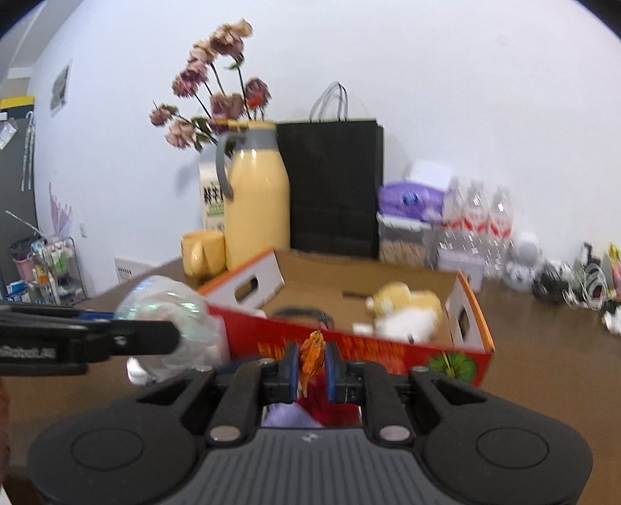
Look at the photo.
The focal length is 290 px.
From where this photo was taken, how far away is point (538, 196), in m? Just the number.
0.517

How far off is point (276, 35) from whoever took this picture, in m? Just the number.
0.604

depth check: point (477, 378) vs point (227, 96), which is farther
point (227, 96)

What's the z-distance of point (399, 114) from the camera, in m? Just the number.
0.589

Tell me the distance from the viewpoint to point (297, 256). (in m) Just the number.
0.505

What's the as-the-crow-flies distance from point (276, 35) to point (477, 378), in m? Just the number.
0.916

What's the distance to point (333, 306) from the camera position, in m? Just the number.
0.462

Find the distance between point (538, 196) and point (399, 114). (in m) Just the number.
0.397

